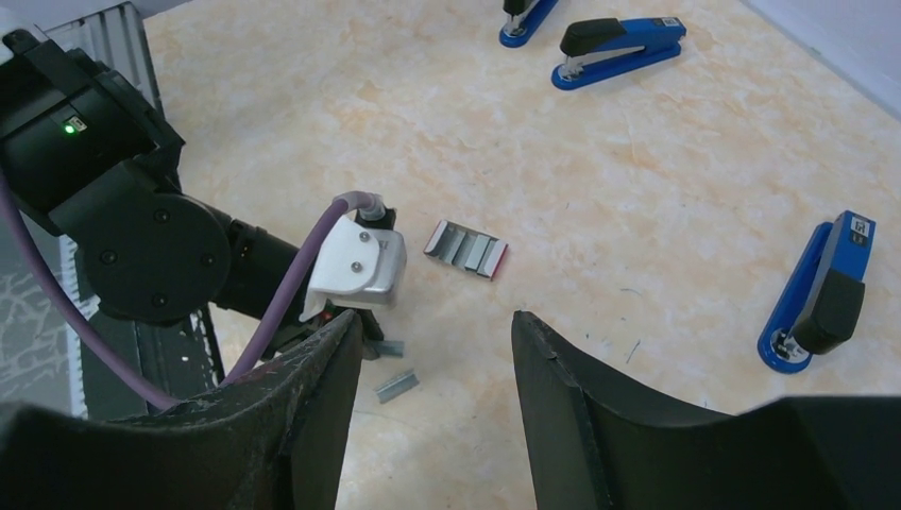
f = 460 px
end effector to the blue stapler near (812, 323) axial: 9.2cm
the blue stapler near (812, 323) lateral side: Right
